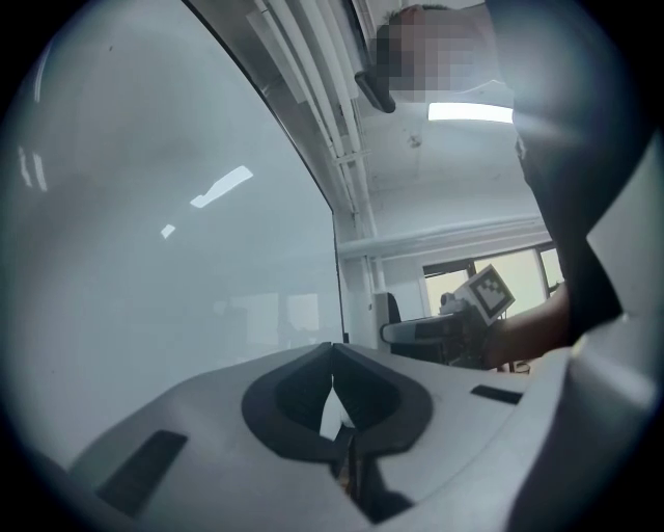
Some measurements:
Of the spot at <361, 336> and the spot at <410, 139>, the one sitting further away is the spot at <361, 336>.
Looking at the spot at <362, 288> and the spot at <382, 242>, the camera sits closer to the spot at <382, 242>.
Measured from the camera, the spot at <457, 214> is 2.05 m away.
